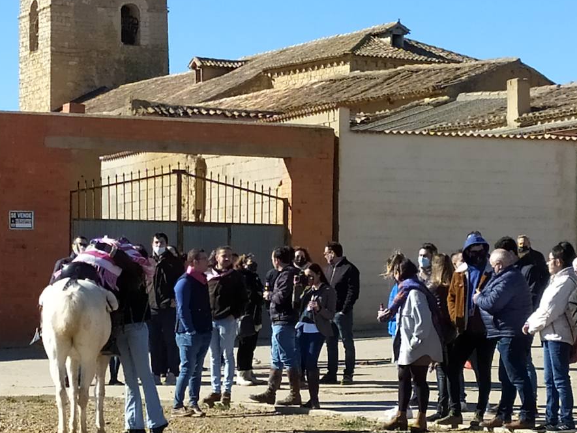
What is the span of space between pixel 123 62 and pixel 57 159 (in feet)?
143

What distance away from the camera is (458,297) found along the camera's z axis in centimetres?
1229

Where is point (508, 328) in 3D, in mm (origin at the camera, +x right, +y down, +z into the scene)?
(1874, 960, 11967)

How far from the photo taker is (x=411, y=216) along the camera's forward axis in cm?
2477

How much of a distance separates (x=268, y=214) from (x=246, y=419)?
1159 centimetres

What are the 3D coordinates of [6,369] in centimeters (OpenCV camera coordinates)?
(-387, 209, 1908)

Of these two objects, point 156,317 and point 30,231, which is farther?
point 30,231

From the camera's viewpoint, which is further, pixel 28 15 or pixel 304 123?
pixel 28 15

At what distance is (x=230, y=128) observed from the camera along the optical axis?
23550 mm

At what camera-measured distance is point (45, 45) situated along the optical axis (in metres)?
64.0

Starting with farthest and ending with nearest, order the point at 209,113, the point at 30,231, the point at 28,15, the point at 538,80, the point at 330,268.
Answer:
the point at 28,15, the point at 538,80, the point at 209,113, the point at 30,231, the point at 330,268

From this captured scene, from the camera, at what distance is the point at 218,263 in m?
14.3

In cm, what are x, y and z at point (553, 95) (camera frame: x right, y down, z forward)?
(622, -284, 3309)

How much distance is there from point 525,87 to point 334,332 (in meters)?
16.6

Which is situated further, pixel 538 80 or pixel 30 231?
pixel 538 80

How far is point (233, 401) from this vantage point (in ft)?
48.8

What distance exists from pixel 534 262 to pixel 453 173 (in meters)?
9.26

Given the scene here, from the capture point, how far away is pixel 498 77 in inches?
1587

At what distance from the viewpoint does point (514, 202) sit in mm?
25468

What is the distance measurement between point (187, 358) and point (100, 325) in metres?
2.43

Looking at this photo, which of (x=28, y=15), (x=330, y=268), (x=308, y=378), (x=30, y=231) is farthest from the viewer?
(x=28, y=15)

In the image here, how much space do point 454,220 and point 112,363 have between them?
9912 millimetres

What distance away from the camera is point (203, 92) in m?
46.5
